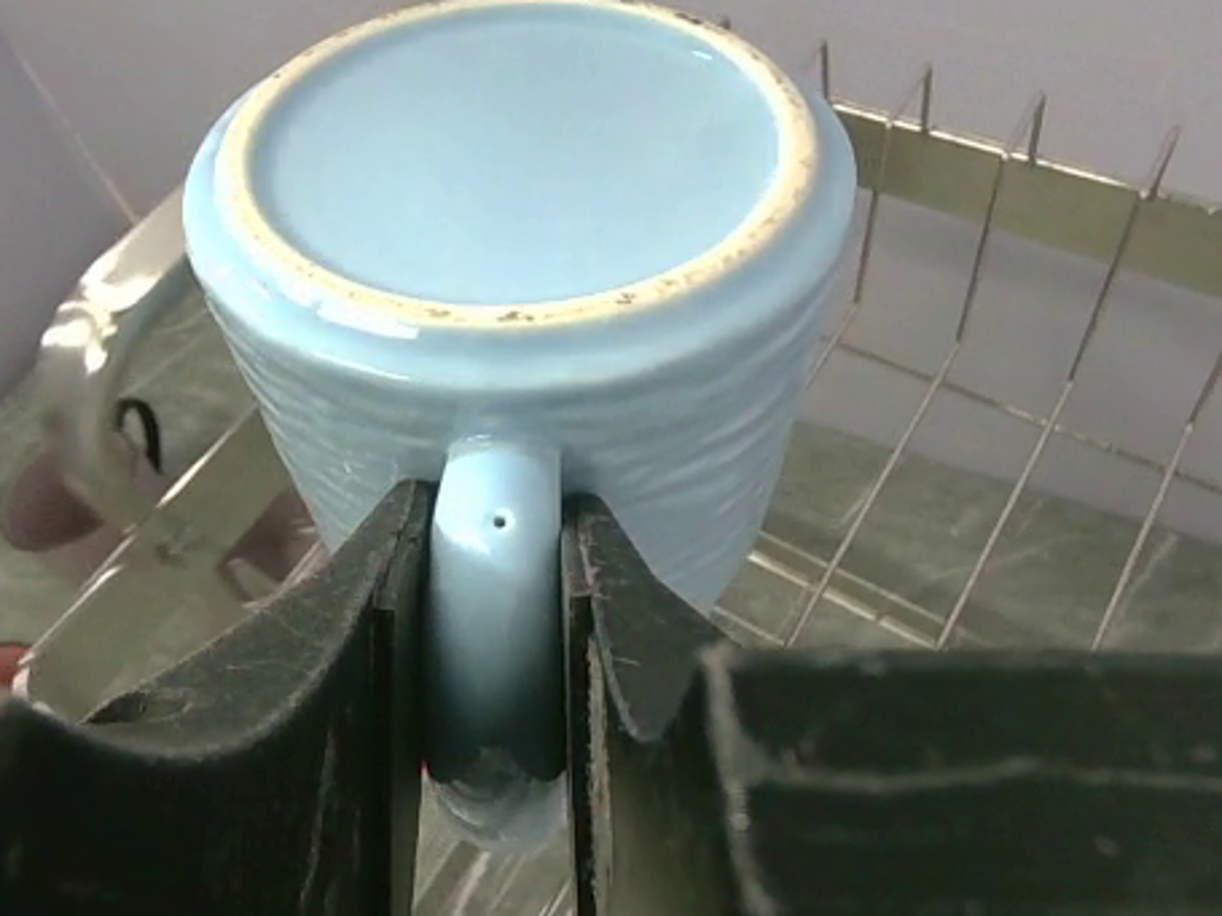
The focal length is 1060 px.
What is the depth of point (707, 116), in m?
0.164
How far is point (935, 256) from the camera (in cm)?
52.4
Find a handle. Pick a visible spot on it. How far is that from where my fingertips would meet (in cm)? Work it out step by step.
Where the fingertips would meet: at (524, 501), depth ≈ 14.9 cm
Handle: at (492, 616), depth ≈ 12.1 cm
Forward = object depth - fingertip depth = 12.1 - 14.9 = -2.8 cm
Right of the fingertips ≈ -0.3 cm
Down from the fingertips ≈ 1.0 cm
Straight-line distance = √(forward² + right² + down²) = √((-2.8)² + (-0.3)² + 1.0²) = 3.0 cm
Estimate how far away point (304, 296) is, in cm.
13.9
